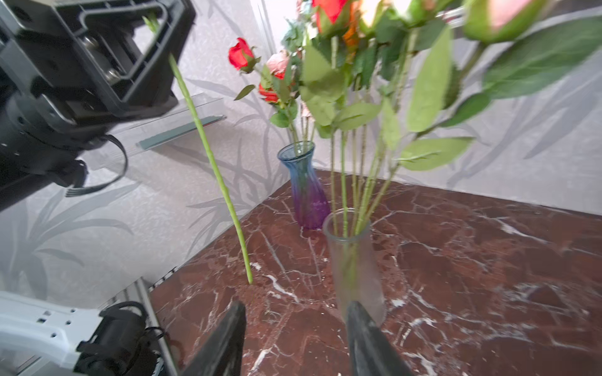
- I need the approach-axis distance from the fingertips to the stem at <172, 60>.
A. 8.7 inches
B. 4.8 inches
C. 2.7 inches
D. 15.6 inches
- B. 4.8 inches
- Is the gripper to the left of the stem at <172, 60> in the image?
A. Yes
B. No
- B. No
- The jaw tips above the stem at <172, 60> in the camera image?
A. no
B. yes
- A. no
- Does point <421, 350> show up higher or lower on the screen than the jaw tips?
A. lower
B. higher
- A. lower
